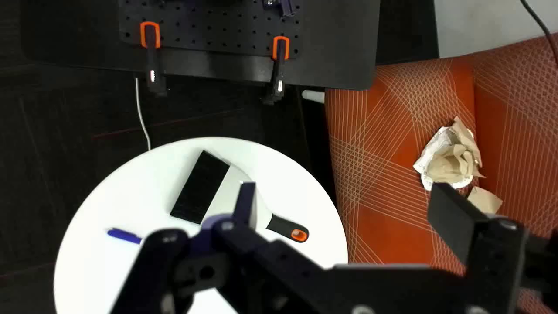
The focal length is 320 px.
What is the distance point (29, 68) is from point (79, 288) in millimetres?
982

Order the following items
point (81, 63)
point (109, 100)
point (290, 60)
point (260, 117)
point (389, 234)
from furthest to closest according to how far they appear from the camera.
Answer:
point (260, 117), point (109, 100), point (389, 234), point (290, 60), point (81, 63)

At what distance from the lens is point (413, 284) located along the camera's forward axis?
8.9cm

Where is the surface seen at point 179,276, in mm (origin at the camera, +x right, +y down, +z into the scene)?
(-32, 37, 100)

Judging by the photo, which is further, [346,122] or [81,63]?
[346,122]

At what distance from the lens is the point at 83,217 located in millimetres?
599

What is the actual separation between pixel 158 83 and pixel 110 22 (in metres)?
0.12

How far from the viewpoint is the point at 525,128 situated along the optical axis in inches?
37.41

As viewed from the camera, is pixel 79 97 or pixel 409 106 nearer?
pixel 409 106

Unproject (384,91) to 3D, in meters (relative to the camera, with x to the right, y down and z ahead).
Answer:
(0.333, -0.218, 1.038)

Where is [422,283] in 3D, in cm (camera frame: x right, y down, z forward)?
(3.9, 3.5, 8.9)

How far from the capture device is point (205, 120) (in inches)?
55.23

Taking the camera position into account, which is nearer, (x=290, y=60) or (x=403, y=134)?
(x=290, y=60)

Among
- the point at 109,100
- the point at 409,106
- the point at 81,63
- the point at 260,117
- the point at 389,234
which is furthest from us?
the point at 260,117

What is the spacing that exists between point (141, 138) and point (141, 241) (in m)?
0.79

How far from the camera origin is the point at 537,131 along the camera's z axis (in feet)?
3.02

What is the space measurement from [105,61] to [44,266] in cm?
116.7

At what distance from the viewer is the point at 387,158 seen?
1080mm

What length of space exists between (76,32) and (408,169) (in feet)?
3.23

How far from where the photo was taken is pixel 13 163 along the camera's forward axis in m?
1.21

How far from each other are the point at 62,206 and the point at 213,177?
3.204ft

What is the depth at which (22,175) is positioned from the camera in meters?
1.22

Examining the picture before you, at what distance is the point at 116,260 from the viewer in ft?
2.06
